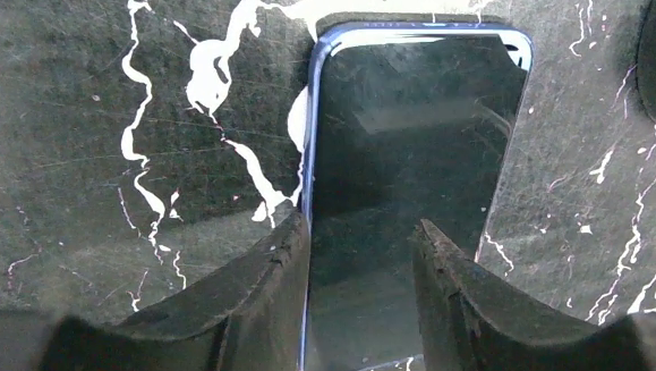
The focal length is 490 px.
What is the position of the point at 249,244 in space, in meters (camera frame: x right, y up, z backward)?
(-0.026, -0.020, -0.169)

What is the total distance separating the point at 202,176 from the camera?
149mm

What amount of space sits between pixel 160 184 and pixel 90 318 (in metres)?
0.058

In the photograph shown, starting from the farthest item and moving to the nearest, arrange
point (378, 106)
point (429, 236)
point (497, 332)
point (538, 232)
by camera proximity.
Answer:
point (538, 232) > point (378, 106) > point (429, 236) > point (497, 332)

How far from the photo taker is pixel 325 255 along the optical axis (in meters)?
0.172

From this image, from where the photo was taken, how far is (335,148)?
148 mm

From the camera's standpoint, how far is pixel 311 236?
16.1 centimetres

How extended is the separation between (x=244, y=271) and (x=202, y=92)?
5.7 centimetres

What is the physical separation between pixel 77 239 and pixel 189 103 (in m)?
0.055

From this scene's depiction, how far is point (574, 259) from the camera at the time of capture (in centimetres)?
22.7

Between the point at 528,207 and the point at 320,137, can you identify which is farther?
the point at 528,207

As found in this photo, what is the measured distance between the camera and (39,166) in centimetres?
13.5

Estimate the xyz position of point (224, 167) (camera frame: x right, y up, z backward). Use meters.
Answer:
(-0.030, 0.006, -0.149)

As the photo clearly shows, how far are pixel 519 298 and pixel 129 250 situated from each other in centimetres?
12.1

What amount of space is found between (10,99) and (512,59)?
0.447ft

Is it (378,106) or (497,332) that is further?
(378,106)

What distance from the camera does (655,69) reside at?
16.1 cm

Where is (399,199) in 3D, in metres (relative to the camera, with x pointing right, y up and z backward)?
(0.025, -0.005, -0.166)

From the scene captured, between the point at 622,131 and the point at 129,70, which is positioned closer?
the point at 129,70

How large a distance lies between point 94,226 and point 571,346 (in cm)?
14.1

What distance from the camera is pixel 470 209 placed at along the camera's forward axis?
0.178 metres

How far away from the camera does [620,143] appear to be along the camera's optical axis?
0.190m

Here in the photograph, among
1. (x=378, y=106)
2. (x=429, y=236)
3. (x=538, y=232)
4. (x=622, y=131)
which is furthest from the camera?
(x=538, y=232)
